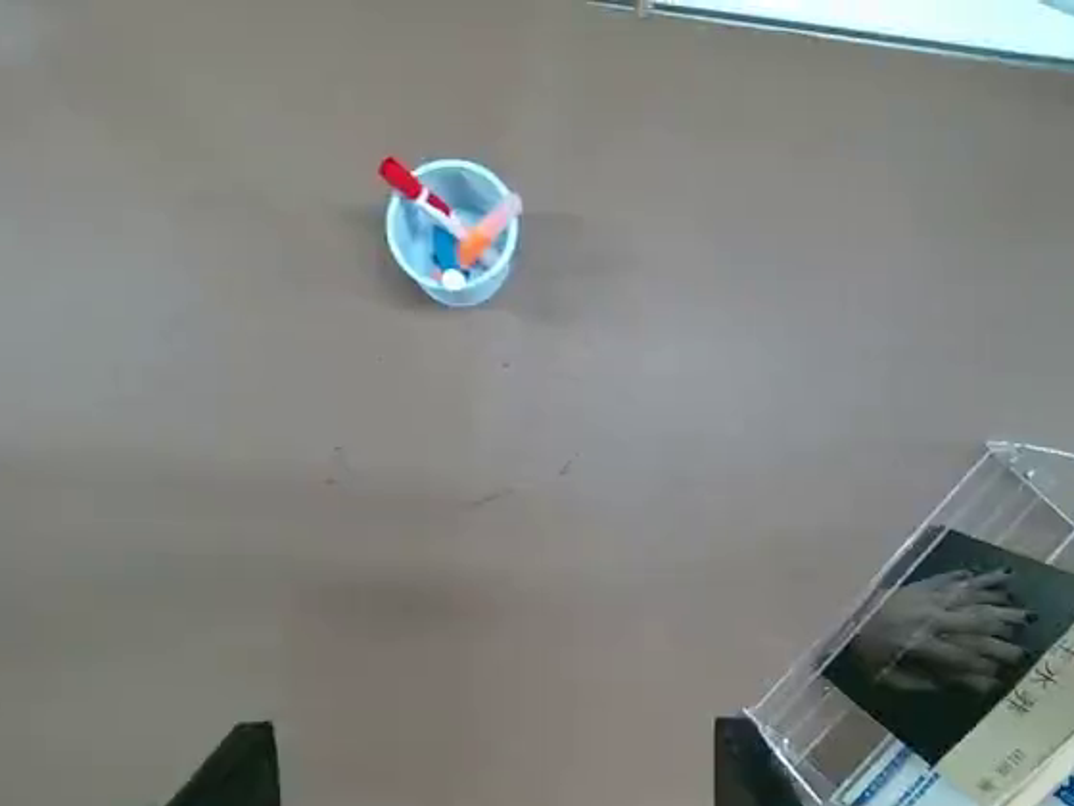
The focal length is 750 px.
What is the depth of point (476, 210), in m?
0.566
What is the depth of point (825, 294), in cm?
61.9
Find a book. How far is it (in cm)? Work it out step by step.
Pixel: (994, 661)
Edge pixels: (917, 753), (1070, 573)
Apparent size = sqrt((1070 - 917)^2 + (753 - 573)^2) = 236 px
True size ≈ 16.1 cm
Distance = focal length * true size / apparent size = 750 * 16.1 / 236 = 51.2 cm
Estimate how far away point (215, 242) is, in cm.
60.4
